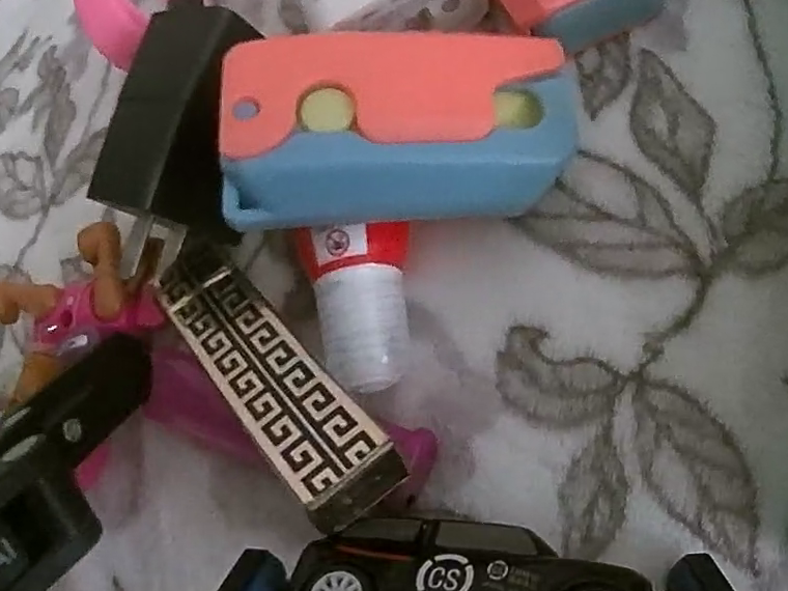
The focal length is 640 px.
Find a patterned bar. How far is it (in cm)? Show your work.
Pixel: (281, 373)
Opposite edges: (232, 413), (309, 355)
Apparent size = √((309 − 232)² + (413 − 355)²) = 96 px
Real size ≈ 1.9 cm
Depth = focal length × real size ÷ apparent size = 640 × 1.9 ÷ 96 = 12.7 cm
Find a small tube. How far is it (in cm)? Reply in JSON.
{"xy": [356, 302], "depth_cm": 13.0}
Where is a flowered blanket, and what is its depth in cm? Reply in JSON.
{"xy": [667, 331], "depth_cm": 12.7}
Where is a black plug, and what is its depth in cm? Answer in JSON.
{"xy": [168, 114], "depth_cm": 12.3}
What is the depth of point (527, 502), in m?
0.131
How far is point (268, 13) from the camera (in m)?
0.166
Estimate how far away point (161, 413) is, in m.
0.150
